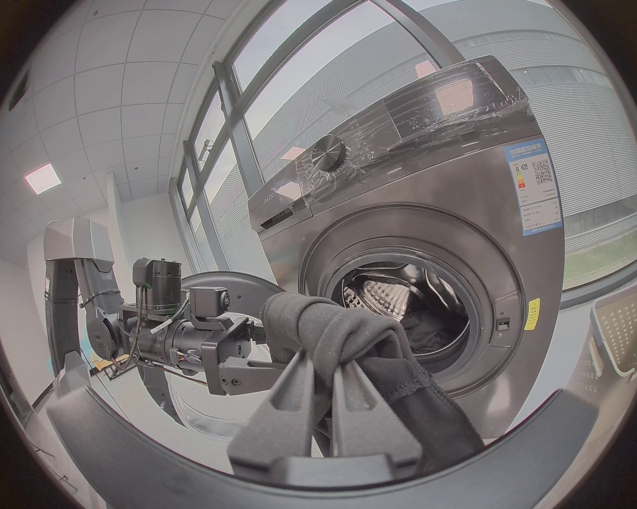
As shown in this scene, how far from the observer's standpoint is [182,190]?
2985 millimetres

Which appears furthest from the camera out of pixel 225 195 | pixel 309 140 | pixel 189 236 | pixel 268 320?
pixel 189 236

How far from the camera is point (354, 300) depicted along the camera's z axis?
0.67 meters

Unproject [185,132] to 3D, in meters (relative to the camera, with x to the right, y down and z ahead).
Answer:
(-2.129, -1.951, 1.967)

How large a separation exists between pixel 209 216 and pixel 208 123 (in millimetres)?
1328

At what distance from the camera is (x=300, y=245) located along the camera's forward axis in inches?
14.46

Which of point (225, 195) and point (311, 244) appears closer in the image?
point (311, 244)

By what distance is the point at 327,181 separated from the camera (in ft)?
0.88

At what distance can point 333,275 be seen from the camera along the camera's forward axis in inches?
13.39

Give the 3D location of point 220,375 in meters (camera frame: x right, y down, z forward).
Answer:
(-0.080, 0.099, 0.111)

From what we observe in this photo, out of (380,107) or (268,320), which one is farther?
(380,107)

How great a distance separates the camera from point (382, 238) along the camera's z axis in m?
0.26

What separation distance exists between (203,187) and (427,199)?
2956 millimetres

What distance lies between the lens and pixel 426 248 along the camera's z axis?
0.739 ft

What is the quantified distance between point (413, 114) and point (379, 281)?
54.1 cm

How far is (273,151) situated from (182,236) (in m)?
3.18

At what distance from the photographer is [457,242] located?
0.638ft
